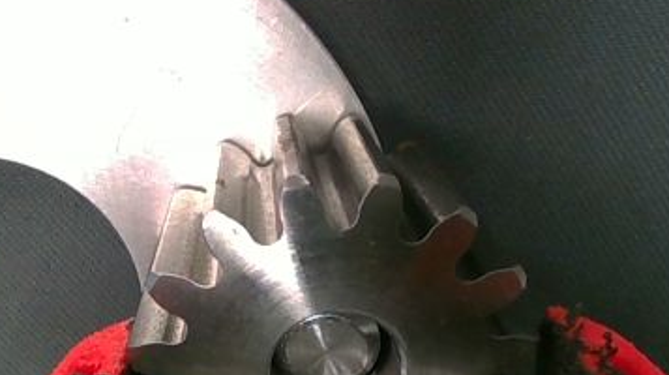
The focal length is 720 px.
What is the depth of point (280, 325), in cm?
8.2
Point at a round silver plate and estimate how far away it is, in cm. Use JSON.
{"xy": [64, 30], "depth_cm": 10.6}
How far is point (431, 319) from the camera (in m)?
0.082
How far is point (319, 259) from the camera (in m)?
0.079
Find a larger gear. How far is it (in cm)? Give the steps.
Position in the image: (327, 344)
Endpoints: (137, 319), (492, 324)
Size in pixels = √((492 − 137)² + (324 − 319)²) = 355 px
Physical size ≈ 4.1 cm
Depth = focal length × physical size / size in pixels = 720 × 4.1 / 355 = 8.3 cm
